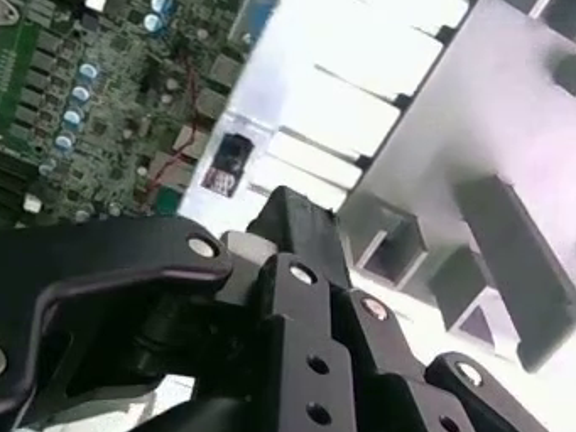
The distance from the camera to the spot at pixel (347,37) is 34.9 cm.
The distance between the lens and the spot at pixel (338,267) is 14.3 cm.
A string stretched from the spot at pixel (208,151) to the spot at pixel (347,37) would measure 17.7 cm.
